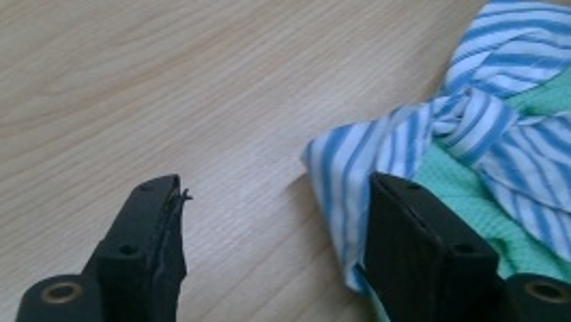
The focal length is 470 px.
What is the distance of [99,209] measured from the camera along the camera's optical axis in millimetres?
155

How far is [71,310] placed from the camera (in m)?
0.061

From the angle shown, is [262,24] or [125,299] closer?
[125,299]

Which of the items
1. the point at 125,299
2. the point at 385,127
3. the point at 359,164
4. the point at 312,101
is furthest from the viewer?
the point at 312,101

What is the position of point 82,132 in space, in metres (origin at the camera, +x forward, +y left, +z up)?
(0.164, 0.074, 0.011)

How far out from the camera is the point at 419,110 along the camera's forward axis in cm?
16.3

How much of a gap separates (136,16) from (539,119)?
156mm

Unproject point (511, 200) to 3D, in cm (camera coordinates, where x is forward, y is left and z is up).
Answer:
(16.9, -7.7, -1.4)

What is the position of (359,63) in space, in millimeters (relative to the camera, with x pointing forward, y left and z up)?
(196, -29, 39)

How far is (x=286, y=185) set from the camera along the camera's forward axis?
17.1 cm

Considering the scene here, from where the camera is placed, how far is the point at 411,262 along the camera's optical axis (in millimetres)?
84

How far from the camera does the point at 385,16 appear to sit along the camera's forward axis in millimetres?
207

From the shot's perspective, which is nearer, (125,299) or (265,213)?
(125,299)

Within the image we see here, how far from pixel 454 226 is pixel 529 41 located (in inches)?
5.25

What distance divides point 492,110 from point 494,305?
4.39 inches

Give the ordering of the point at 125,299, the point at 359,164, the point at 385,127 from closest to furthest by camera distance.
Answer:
the point at 125,299
the point at 359,164
the point at 385,127

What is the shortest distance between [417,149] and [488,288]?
8.9 cm

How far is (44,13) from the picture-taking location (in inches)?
7.02

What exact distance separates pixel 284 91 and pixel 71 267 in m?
0.101

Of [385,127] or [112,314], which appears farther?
[385,127]

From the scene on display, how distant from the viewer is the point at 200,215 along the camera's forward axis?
0.528 feet

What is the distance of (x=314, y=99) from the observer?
18.6cm

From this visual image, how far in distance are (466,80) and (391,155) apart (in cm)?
5.0
